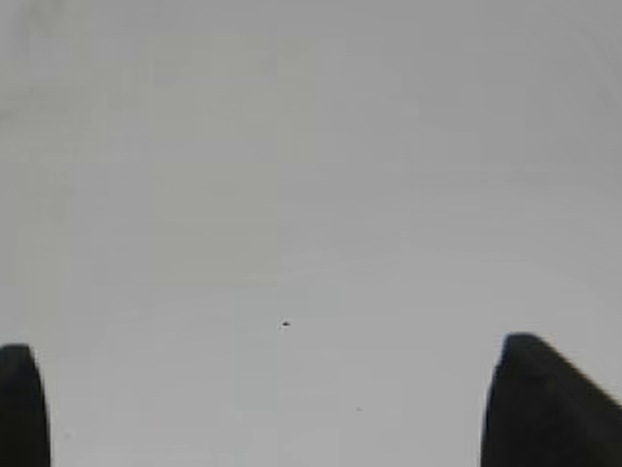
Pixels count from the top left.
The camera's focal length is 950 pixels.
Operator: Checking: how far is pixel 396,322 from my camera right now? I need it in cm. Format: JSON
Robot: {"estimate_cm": 38.8}
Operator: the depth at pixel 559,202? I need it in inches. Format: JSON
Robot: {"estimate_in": 16.8}
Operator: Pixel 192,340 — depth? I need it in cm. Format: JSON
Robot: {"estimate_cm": 38.4}
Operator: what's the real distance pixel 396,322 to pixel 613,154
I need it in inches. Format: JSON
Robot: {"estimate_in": 5.5}
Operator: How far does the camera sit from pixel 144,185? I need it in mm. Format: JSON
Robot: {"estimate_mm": 435}
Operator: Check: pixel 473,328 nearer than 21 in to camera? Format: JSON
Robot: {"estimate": true}
